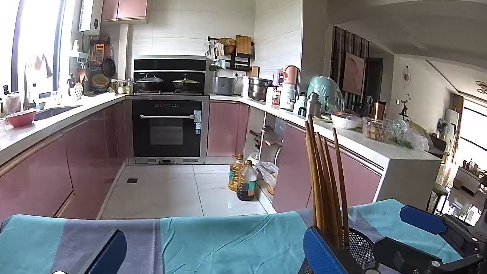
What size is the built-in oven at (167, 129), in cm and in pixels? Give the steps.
True span ~ 84.1 cm
Edges: (132, 129), (207, 130)
Apparent span = sqrt((207 - 132)**2 + (130 - 129)**2) = 75 px
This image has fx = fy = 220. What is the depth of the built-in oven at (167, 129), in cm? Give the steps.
Distance from the camera = focal length * true span / apparent span = 220 * 84.1 / 75 = 246.7 cm
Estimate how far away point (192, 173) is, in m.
2.358
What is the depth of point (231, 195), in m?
1.977
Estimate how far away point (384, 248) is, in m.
0.107
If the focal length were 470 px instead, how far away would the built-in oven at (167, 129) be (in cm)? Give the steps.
Distance from the camera = focal length * true span / apparent span = 470 * 84.1 / 75 = 527.0 cm
